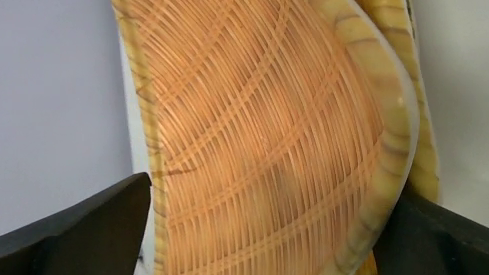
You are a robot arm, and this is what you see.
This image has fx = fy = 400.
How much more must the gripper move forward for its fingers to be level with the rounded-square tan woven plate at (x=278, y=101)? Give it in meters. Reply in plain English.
For the fingertips to be even with the rounded-square tan woven plate at (x=278, y=101), the arm must advance 0.053 m.

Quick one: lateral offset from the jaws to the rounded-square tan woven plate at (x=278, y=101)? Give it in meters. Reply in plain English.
The lateral offset of the rounded-square tan woven plate at (x=278, y=101) from the gripper fingertips is 0.010 m right.

